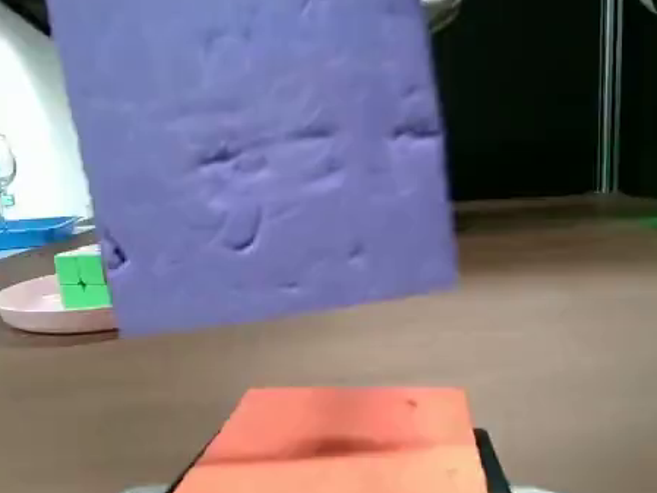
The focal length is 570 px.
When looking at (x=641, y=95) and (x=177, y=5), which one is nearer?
(x=177, y=5)

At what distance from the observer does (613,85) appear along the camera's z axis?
1287 mm

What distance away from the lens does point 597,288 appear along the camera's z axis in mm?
466

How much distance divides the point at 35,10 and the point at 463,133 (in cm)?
125.7

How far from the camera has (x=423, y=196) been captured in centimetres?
9.0

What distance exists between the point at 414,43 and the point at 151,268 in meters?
0.055

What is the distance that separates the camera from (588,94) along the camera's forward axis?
51.44 inches

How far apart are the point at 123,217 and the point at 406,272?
4.5 centimetres

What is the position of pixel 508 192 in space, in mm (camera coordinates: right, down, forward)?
(438, -132, 1351)

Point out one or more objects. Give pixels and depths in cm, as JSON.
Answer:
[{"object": "purple block", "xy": [258, 128], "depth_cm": 8.9}, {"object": "orange block", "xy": [329, 492], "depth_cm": 10.8}]

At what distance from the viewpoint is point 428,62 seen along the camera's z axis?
3.56 inches

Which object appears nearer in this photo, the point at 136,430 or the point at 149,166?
the point at 149,166

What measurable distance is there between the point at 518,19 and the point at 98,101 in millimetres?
1384

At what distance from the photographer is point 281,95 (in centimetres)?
9.0

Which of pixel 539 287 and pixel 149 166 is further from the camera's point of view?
pixel 539 287

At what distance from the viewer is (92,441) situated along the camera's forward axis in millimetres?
269

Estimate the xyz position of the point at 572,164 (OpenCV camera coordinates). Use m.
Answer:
(0.595, -0.200, 1.336)

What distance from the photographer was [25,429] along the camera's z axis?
28.8cm
